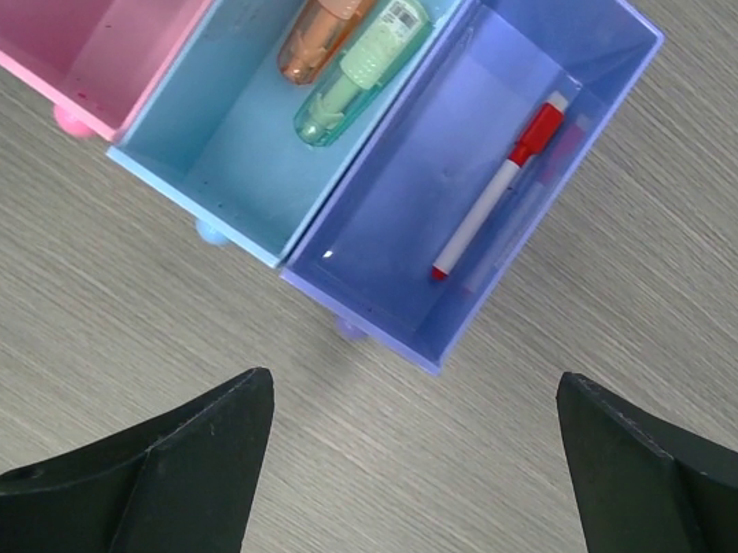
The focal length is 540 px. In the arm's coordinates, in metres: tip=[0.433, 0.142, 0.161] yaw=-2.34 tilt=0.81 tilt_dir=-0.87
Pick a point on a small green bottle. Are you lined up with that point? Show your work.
Small green bottle: pixel (398, 29)
Going straight down, the gripper lands at: (398, 351)
Error right in the picture ≈ 0.002 m
Error up in the picture ≈ 0.147 m
Picture right, in the arm's axes = (cos(yaw), sin(yaw)) = (cos(-2.34), sin(-2.34)) = (-0.696, -0.718)
Picture up, in the arm's axes = (-sin(yaw), cos(yaw)) = (0.718, -0.696)
Move = error right × picture right + error up × picture up = 0.002 × (-0.696, -0.718) + 0.147 × (0.718, -0.696) = (0.104, -0.104) m
Goal = tip + move = (0.433, 0.142) + (0.104, -0.104) = (0.537, 0.038) m
Distance to move = √(0.104² + (-0.104)²) = 0.147 m
Lined up (within 0.02 m)? 0.147 ≥ 0.02, so no
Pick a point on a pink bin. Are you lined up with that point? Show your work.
Pink bin: pixel (93, 50)
Going straight down, the gripper lands at: (398, 351)
Error right in the picture ≈ -0.144 m
Error up in the picture ≈ 0.139 m
Picture right, in the arm's axes = (cos(yaw), sin(yaw)) = (cos(-2.34), sin(-2.34)) = (-0.696, -0.718)
Picture up, in the arm's axes = (-sin(yaw), cos(yaw)) = (0.718, -0.696)
Move = error right × picture right + error up × picture up = -0.144 × (-0.696, -0.718) + 0.139 × (0.718, -0.696) = (0.200, 0.007) m
Goal = tip + move = (0.433, 0.142) + (0.200, 0.007) = (0.633, 0.149) m
Distance to move = √(0.200² + 0.007²) = 0.200 m
Lined up (within 0.02 m)? 0.200 ≥ 0.02, so no
